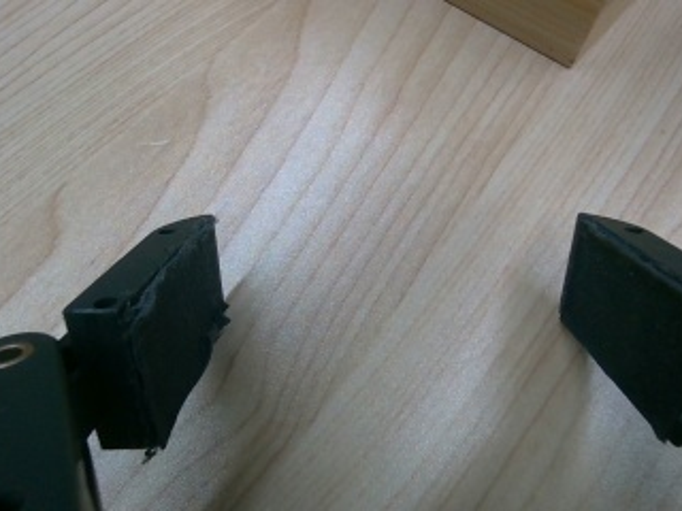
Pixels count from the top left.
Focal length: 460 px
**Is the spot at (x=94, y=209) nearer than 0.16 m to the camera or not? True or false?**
True.

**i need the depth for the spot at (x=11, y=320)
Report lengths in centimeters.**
10.4

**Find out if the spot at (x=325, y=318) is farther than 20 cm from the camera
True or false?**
False.

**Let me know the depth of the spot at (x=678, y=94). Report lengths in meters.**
0.125

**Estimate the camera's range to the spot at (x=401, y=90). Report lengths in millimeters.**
128

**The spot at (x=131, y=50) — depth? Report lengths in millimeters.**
138

